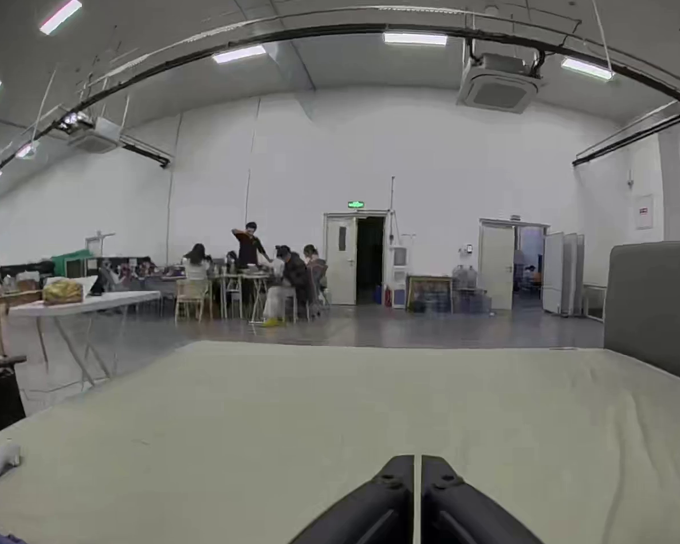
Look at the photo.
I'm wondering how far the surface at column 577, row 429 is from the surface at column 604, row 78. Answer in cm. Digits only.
786.4
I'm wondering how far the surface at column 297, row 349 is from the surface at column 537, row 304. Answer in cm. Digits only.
789.0
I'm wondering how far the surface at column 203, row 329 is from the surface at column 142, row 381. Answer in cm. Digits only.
398.8
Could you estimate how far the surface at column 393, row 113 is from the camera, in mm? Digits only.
7170
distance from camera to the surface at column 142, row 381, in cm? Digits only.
91.0
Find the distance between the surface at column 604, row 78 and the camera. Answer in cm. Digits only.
460.4
